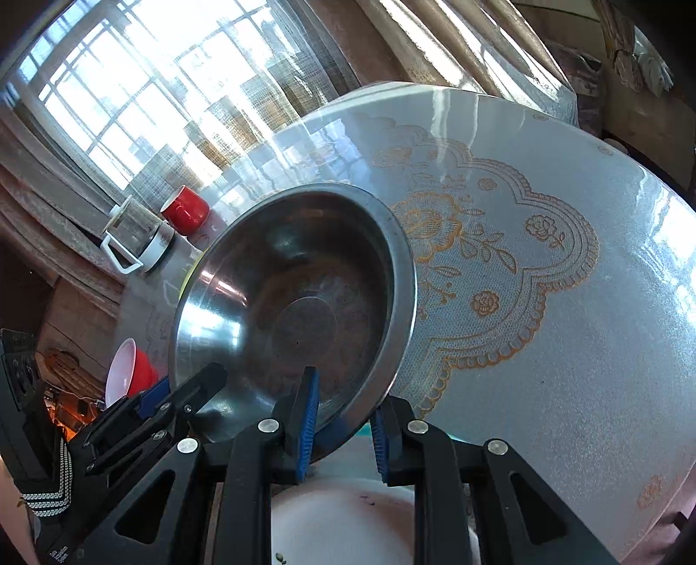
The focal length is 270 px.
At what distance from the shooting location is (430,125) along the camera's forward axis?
0.330 meters

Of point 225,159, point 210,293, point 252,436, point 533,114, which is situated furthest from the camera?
point 225,159

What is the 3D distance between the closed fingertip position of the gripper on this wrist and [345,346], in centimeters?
3.4

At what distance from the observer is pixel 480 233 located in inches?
8.10

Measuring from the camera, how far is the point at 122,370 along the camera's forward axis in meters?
0.302

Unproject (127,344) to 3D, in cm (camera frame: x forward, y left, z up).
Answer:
(30.3, 32.2, -6.2)

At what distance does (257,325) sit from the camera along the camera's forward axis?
187 millimetres

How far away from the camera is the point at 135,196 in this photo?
2.343ft

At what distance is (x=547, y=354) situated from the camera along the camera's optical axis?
138mm

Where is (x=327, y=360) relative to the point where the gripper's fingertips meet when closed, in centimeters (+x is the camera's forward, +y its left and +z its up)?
(3.4, 1.0, 0.1)

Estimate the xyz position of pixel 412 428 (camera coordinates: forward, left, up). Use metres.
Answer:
(0.076, -0.022, -0.039)

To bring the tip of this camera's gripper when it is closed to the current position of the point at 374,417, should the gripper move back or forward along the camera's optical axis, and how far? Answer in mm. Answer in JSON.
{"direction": "back", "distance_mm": 42}

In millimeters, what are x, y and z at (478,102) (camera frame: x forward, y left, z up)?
(322, -237, 350)

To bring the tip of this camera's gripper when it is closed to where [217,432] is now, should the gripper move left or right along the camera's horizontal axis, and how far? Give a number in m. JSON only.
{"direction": "left", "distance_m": 0.075}

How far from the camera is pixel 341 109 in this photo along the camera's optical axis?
523 mm

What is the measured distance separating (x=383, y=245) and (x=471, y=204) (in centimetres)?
16.3

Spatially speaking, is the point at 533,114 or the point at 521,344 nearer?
the point at 521,344

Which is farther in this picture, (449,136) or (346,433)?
(449,136)

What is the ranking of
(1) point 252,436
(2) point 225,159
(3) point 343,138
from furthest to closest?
(2) point 225,159, (3) point 343,138, (1) point 252,436

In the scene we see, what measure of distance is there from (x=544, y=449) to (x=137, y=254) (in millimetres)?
735

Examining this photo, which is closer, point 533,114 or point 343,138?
point 533,114

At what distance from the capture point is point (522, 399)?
133 millimetres

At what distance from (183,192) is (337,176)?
0.334 metres

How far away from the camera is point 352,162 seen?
1.155ft

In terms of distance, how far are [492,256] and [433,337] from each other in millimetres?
85

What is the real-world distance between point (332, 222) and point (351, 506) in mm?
174

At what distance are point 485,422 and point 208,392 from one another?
169mm
